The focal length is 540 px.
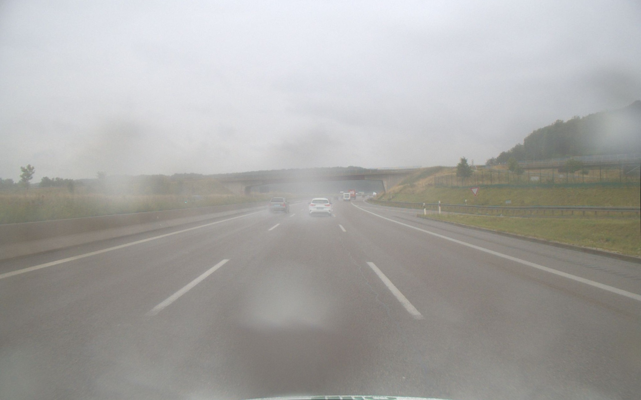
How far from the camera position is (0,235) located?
40.5 ft

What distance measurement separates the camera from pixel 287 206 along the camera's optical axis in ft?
157

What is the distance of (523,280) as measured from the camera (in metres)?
10.1

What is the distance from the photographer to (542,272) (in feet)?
36.9

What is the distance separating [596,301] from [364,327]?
13.8ft

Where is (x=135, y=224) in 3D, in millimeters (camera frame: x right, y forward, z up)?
(-7467, 21116, -1039)

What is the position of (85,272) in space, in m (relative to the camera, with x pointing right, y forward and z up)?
(-4.92, 11.04, -1.47)

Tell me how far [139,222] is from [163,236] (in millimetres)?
1857

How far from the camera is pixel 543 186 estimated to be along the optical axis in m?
55.4

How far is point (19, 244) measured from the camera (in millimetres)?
12786

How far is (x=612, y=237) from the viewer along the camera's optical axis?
20673mm

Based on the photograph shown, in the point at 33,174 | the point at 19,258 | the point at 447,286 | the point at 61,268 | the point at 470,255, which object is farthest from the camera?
the point at 33,174

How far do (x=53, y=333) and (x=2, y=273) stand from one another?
5.83m

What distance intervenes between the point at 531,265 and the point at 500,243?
6.25 m

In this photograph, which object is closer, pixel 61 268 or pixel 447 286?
pixel 447 286

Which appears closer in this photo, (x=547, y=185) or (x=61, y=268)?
(x=61, y=268)

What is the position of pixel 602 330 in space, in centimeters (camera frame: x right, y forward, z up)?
(325, 634, -150)

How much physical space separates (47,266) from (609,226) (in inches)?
806

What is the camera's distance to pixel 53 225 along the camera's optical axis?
14.7m

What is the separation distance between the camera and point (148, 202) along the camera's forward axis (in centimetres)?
2481

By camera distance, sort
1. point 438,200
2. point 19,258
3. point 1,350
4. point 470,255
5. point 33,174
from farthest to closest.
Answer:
1. point 33,174
2. point 438,200
3. point 470,255
4. point 19,258
5. point 1,350

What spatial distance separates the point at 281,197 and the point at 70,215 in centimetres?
3185

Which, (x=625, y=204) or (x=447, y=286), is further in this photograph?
(x=625, y=204)
